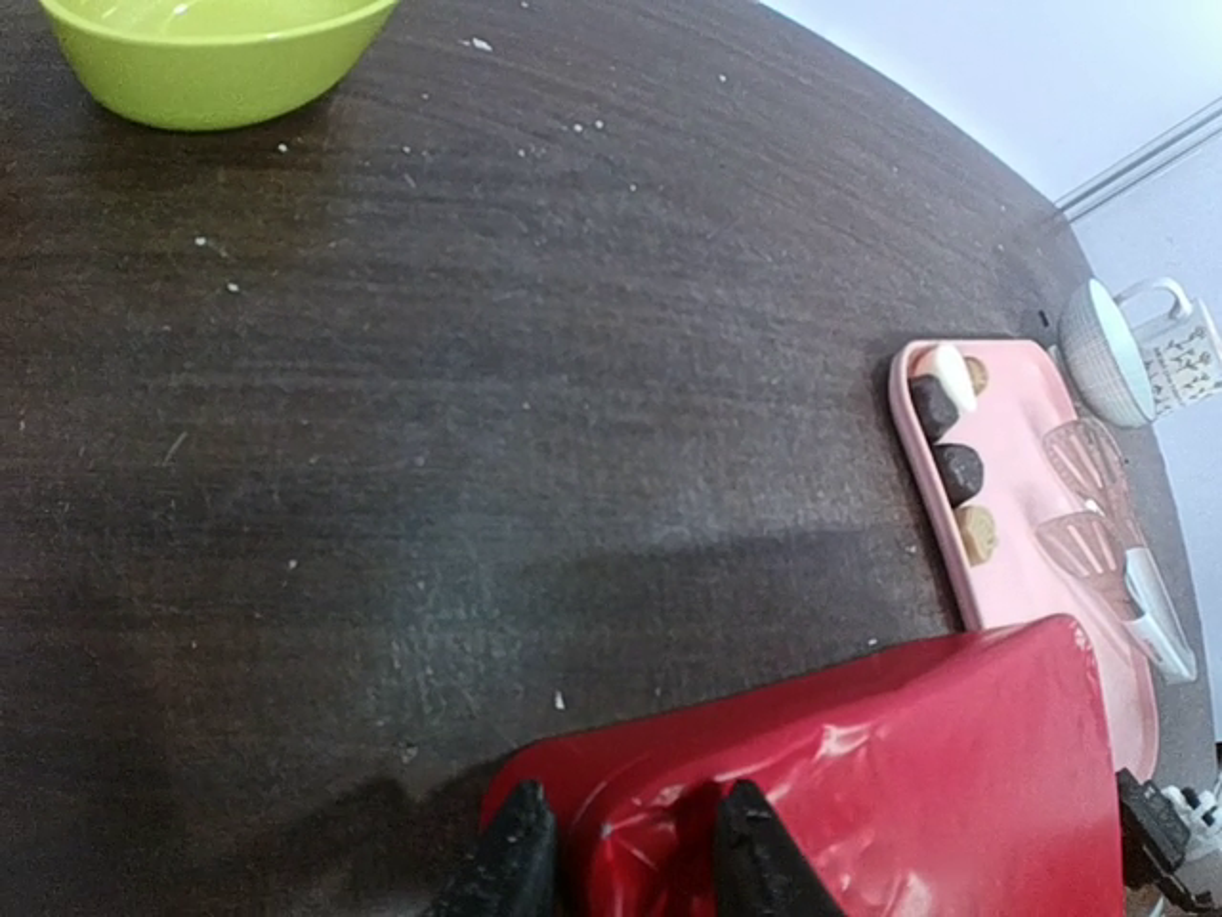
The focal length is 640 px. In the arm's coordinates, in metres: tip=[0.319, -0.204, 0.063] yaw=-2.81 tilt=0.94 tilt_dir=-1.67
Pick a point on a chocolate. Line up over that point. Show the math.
Chocolate: at (961, 469)
Spot straight below the gripper: (635, 811)
Gap right in the image ~ 0.179 m
Gap up in the image ~ 0.113 m
Image right, in the arm's axes = (cos(yaw), sin(yaw)) = (cos(-2.81), sin(-2.81)) = (-0.946, -0.326)
Image up, in the arm's axes = (-sin(yaw), cos(yaw)) = (0.326, -0.946)
Move = gap right * image right + gap up * image up = 0.179 * (-0.946, -0.326) + 0.113 * (0.326, -0.946) = (-0.132, -0.165) m
Target = tip + move = (0.319, -0.204) + (-0.132, -0.165) = (0.187, -0.369) m
Distance to move = sqrt((-0.132)**2 + (-0.165)**2) = 0.211 m
Already lined up (within 0.02 m)? 0.211 >= 0.02, so no
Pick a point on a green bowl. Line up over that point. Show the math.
Green bowl: at (180, 65)
Spot straight below the gripper: (635, 811)
Gap right in the image ~ -0.116 m
Gap up in the image ~ 0.140 m
Image right, in the arm's axes = (cos(yaw), sin(yaw)) = (cos(-2.81), sin(-2.81)) = (-0.946, -0.326)
Image up, in the arm's axes = (-sin(yaw), cos(yaw)) = (0.326, -0.946)
Move = gap right * image right + gap up * image up = -0.116 * (-0.946, -0.326) + 0.140 * (0.326, -0.946) = (0.155, -0.095) m
Target = tip + move = (0.319, -0.204) + (0.155, -0.095) = (0.474, -0.299) m
Distance to move = sqrt(0.155**2 + (-0.095)**2) = 0.182 m
Already lined up (within 0.02 m)? 0.182 >= 0.02, so no
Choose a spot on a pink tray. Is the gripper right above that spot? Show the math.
Pink tray: at (1016, 587)
Spot straight below the gripper: (635, 811)
Gap right in the image ~ 0.247 m
Gap up in the image ~ 0.070 m
Image right, in the arm's axes = (cos(yaw), sin(yaw)) = (cos(-2.81), sin(-2.81)) = (-0.946, -0.326)
Image up, in the arm's axes = (-sin(yaw), cos(yaw)) = (0.326, -0.946)
Move = gap right * image right + gap up * image up = 0.247 * (-0.946, -0.326) + 0.070 * (0.326, -0.946) = (-0.211, -0.147) m
Target = tip + move = (0.319, -0.204) + (-0.211, -0.147) = (0.108, -0.351) m
Distance to move = sqrt((-0.211)**2 + (-0.147)**2) = 0.257 m
Lined up (within 0.02 m)? 0.257 >= 0.02, so no
